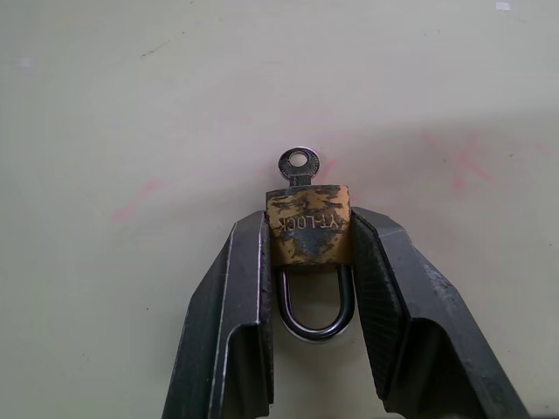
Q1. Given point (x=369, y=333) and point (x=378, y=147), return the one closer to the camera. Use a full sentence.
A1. Of point (x=369, y=333) and point (x=378, y=147), the camera is closer to point (x=369, y=333).

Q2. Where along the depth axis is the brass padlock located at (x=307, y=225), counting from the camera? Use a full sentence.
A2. In camera coordinates, the brass padlock located at (x=307, y=225) has a depth of 90 mm.

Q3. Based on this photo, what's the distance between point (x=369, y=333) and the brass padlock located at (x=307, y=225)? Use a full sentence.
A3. From point (x=369, y=333) to the brass padlock located at (x=307, y=225) it is 30 mm.

